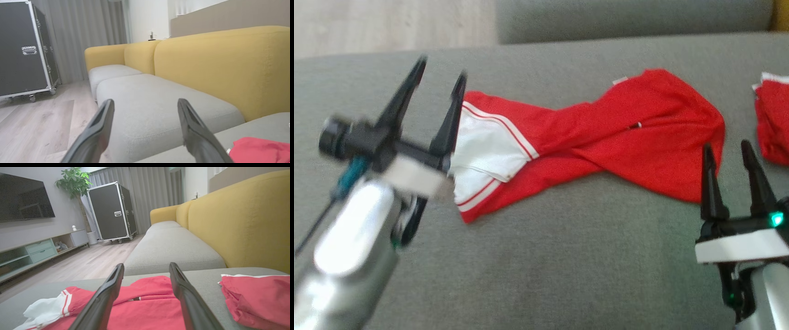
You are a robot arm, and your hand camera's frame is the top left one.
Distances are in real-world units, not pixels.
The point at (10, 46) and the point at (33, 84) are 0.53m apart.
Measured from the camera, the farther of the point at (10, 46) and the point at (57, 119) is the point at (10, 46).
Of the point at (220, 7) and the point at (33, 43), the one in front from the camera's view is the point at (220, 7).
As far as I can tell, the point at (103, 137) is 0.08m from the camera.
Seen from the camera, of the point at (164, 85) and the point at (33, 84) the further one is the point at (33, 84).
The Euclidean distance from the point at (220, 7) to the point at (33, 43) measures 2.15m.
